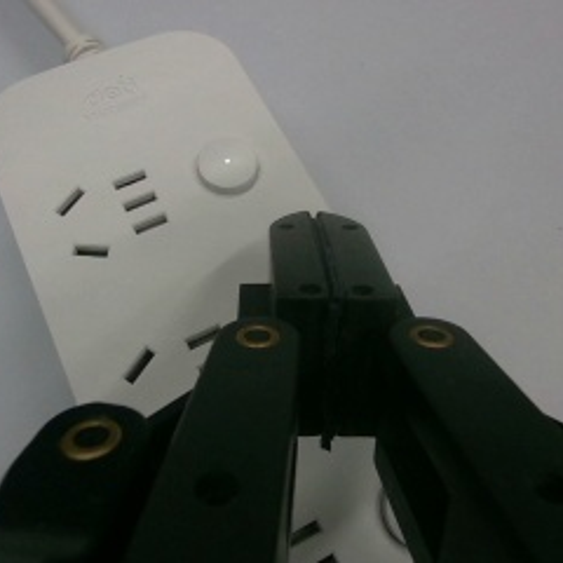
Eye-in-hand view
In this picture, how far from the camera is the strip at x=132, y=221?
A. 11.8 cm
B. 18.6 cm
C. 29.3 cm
A
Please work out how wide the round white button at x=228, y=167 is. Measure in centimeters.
1.5 cm
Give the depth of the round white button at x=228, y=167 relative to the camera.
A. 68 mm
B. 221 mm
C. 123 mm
C
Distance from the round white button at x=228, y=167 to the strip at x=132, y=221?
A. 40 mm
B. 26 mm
B
